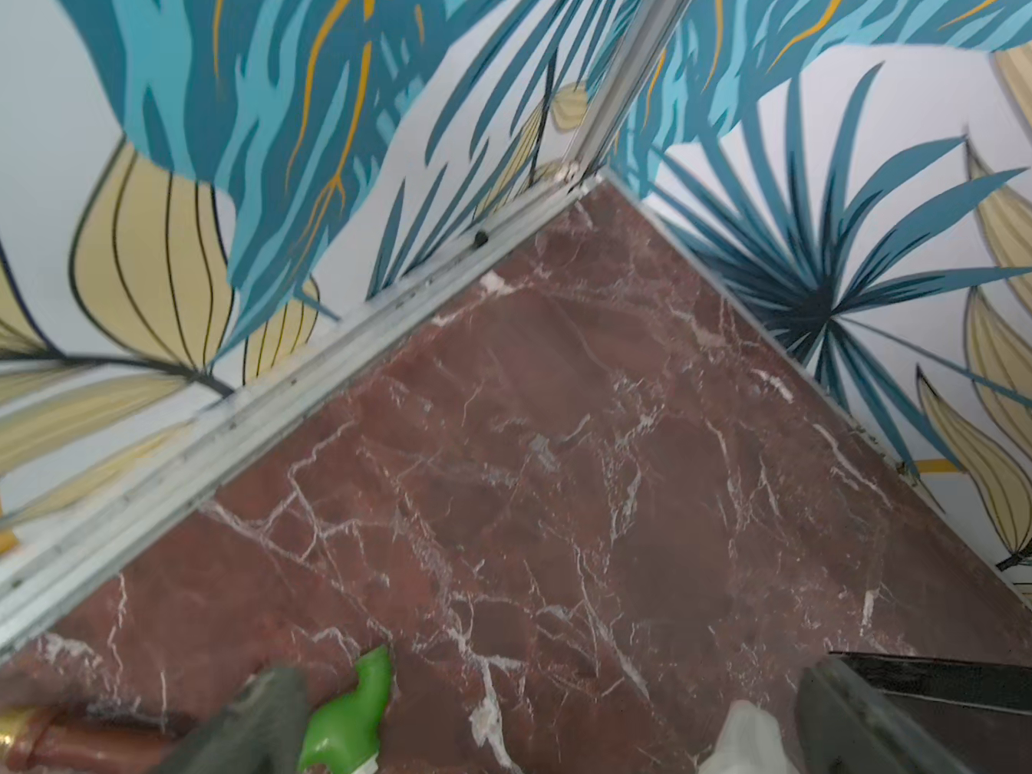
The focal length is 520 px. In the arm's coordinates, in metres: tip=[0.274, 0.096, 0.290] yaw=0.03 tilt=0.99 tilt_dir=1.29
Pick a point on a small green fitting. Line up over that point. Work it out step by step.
Small green fitting: at (340, 743)
Where the gripper would land: (366, 664)
Offset right in the picture: about -0.009 m
Offset up in the picture: about -0.037 m
Picture right, in the arm's axes = (cos(yaw), sin(yaw)) = (cos(0.03), sin(0.03)) = (1.000, 0.030)
Picture up, in the arm's axes = (-sin(yaw), cos(yaw)) = (-0.030, 1.000)
Move = offset right * picture right + offset up * picture up = -0.009 * (1.000, 0.030) + (-0.037) * (-0.030, 1.000) = (-0.008, -0.037) m
Target = tip + move = (0.274, 0.096) + (-0.008, -0.037) = (0.266, 0.059) m
Distance to move = sqrt((-0.008)^2 + (-0.037)^2) = 0.038 m
Lined up before moving (within 0.02 m)? 0.038 >= 0.02, so no
